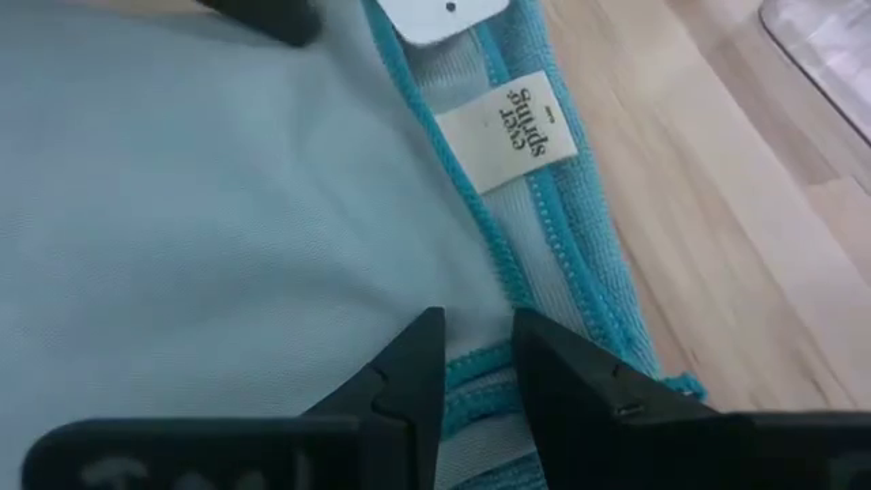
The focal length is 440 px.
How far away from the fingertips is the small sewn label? About 5.4 cm.
